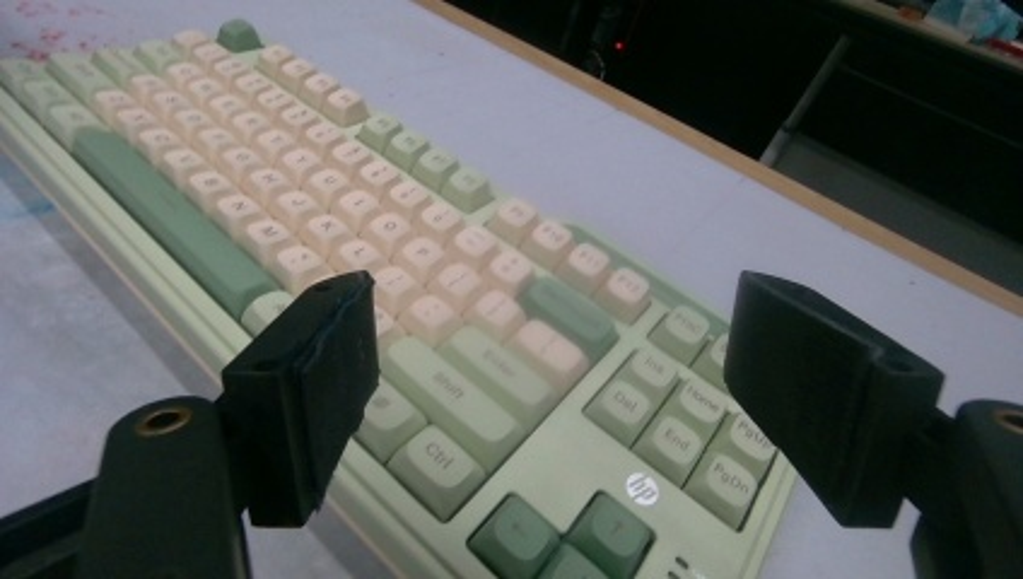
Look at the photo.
Q1. In the wrist camera image, which vertical direction is the green space bar from the Ctrl key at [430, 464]? Reply with down or up.
A1. up

Q2. Can you confirm whether the Ctrl key is wider than 40 mm? True or false?
A2. False.

Q3. in this photo, which way does the green space bar have to slide to end up at the Ctrl key: right or left?
A3. right

Q4. The green space bar stays put; if you carried the keyboard at [558, 454] there, would you move it right or left across the image?
A4. left

Q5. Does the green space bar need to move down or up in the image so that it reaches the keyboard at [558, 454]?
A5. down

